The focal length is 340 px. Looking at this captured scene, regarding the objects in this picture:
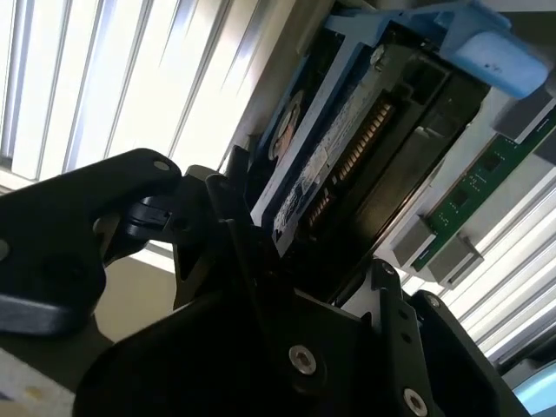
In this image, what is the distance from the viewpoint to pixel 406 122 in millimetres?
76

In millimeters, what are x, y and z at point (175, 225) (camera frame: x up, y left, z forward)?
(-4, 29, 97)

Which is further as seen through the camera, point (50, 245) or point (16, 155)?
point (16, 155)

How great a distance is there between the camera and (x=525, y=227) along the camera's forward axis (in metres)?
0.270

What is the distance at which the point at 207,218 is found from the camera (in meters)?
0.102

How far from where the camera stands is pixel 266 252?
0.088 m

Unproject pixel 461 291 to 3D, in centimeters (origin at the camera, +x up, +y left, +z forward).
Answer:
(-7.2, -16.5, 30.6)

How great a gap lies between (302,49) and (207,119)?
77mm

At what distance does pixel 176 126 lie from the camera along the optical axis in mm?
227

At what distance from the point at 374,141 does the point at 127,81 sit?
0.613ft

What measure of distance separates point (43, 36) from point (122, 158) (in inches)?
6.56

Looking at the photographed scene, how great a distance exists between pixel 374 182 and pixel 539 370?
351 mm

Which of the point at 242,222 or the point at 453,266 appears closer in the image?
the point at 242,222

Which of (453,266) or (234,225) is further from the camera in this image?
(453,266)

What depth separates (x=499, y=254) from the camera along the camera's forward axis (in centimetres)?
28.4

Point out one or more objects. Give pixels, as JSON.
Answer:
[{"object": "disk", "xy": [335, 152]}]

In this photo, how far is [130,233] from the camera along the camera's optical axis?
9.0 cm

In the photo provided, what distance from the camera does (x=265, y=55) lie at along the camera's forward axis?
20.4 cm
